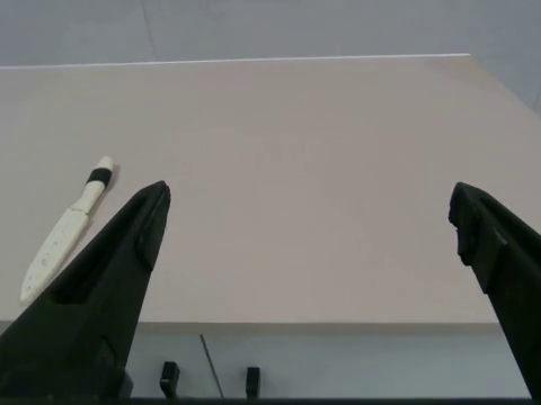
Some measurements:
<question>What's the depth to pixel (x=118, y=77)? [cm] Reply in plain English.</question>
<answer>Pixel (x=118, y=77) is at a depth of 68.1cm.</answer>
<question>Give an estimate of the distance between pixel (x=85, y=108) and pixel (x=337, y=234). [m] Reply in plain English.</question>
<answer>The 3D distance between pixel (x=85, y=108) and pixel (x=337, y=234) comes to 0.465m.</answer>
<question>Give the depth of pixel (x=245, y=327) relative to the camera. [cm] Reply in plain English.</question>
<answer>The z-distance from the camera to pixel (x=245, y=327) is 29.2cm.</answer>
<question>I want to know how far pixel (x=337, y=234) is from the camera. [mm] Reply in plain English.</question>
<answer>Pixel (x=337, y=234) lies at roughly 354mm from the camera.</answer>
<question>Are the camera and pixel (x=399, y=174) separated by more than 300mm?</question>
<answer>Yes</answer>
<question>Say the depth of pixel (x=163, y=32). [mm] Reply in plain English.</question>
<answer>Along the camera's viewing axis, pixel (x=163, y=32) is 729mm out.</answer>
